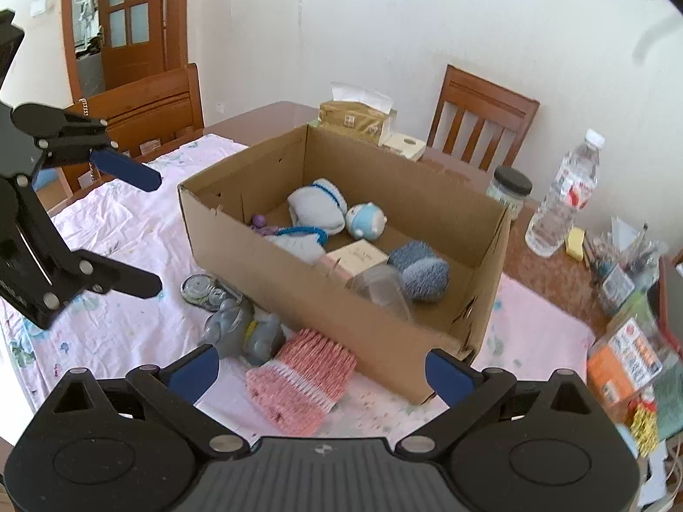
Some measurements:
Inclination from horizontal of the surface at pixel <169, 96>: 77°
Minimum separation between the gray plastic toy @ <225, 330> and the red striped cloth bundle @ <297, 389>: 0.023 meters
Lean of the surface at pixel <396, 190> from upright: 1°
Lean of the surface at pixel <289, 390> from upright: 82°
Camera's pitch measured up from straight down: 47°
